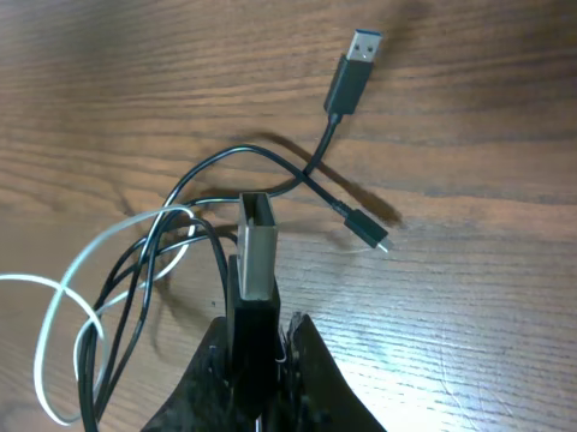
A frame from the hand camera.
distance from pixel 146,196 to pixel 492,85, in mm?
Estimated: 228 millimetres.
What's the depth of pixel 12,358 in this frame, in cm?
About 35.7 centimetres.
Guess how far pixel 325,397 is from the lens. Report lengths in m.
Roughly 0.062 metres from the viewpoint.
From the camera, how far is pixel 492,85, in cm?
Maybe 19.9 centimetres.
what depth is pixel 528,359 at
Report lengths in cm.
The camera is 19.7 centimetres from pixel 528,359.
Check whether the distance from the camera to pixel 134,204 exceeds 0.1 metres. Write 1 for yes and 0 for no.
1
